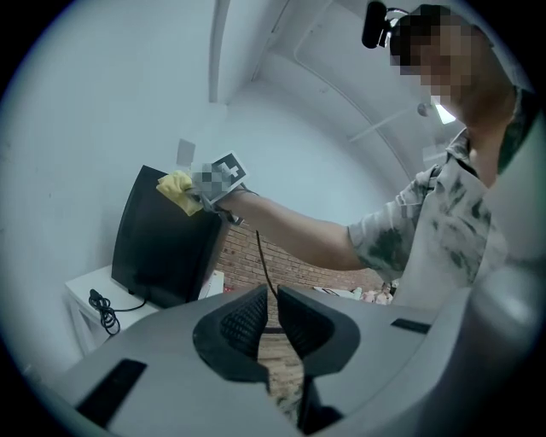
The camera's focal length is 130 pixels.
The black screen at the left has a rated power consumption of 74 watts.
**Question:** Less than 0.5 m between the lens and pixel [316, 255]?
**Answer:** Yes

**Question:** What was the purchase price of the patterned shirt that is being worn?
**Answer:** The photo cannot tell

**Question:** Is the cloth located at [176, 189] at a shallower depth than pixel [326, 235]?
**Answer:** No

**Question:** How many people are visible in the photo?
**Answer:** There is one person visible.

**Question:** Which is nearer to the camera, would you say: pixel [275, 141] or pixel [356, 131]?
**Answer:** Pixel [275, 141]

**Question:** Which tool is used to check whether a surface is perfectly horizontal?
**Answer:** A spirit level

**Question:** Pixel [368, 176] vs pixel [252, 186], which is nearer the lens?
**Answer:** Pixel [252, 186]

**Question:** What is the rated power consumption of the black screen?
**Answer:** 74 watts

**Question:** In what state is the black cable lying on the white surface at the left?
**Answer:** Coiled in a bundle

